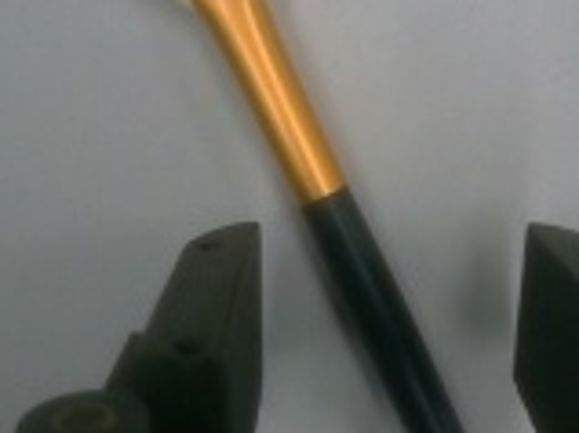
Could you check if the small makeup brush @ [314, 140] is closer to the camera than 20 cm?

yes

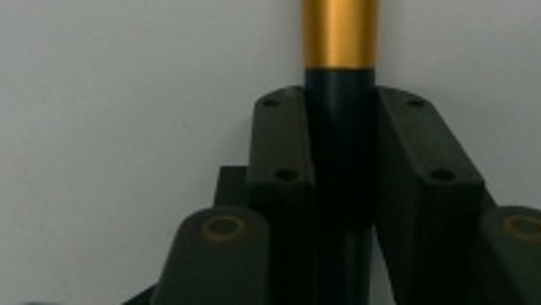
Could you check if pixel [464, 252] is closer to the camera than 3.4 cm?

no

